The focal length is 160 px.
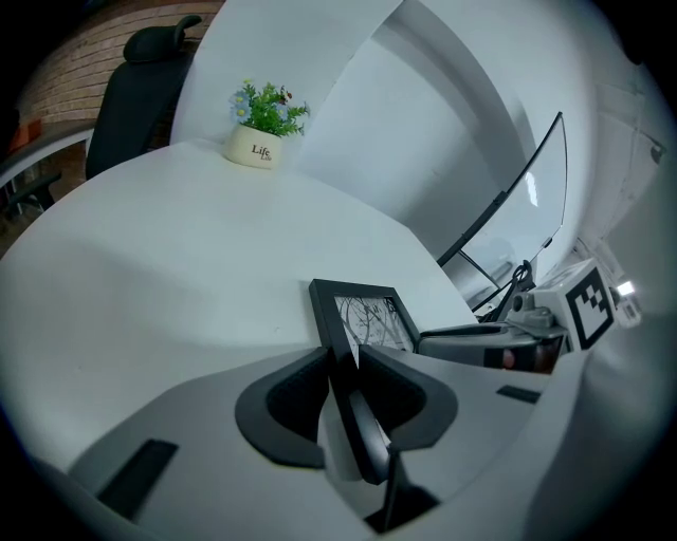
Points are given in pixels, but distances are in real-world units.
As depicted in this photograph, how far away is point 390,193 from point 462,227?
62.5cm

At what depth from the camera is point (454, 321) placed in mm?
274

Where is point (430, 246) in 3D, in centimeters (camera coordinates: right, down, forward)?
(59.9, -15.4, 99.0)

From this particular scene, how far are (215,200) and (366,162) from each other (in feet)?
2.021

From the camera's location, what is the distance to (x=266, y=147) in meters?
0.266

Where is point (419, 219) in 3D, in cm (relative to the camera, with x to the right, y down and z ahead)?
(44.1, -28.4, 82.6)

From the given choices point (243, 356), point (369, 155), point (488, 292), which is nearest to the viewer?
point (243, 356)

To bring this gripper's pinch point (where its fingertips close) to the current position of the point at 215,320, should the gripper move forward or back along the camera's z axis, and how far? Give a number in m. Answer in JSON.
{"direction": "back", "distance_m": 0.024}

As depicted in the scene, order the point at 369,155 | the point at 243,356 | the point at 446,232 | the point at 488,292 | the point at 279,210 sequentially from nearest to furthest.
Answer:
the point at 243,356 < the point at 279,210 < the point at 369,155 < the point at 446,232 < the point at 488,292

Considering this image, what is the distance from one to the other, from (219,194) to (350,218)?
25.6 centimetres

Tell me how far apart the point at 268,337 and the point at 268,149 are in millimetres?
362

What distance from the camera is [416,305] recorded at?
23.5cm

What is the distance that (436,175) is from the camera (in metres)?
0.654

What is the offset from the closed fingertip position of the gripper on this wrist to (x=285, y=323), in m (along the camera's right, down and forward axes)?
(-0.050, -0.012, 0.003)

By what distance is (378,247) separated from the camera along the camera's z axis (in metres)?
0.311

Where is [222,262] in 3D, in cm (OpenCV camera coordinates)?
(-10.0, -0.6, 11.7)

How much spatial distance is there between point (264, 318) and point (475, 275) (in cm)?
192.5

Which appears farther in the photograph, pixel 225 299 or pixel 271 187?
pixel 271 187

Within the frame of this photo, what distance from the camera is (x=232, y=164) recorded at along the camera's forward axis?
0.248 meters

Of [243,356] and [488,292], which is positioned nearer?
[243,356]

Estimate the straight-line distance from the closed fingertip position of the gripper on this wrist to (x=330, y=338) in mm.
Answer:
18

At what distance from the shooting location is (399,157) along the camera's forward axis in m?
0.585

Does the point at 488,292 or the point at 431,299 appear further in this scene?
the point at 488,292

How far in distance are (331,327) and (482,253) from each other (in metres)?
0.938

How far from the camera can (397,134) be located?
51.4cm

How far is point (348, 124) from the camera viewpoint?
1.552ft

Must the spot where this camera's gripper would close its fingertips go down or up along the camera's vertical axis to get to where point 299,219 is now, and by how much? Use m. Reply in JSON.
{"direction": "up", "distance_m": 0.129}
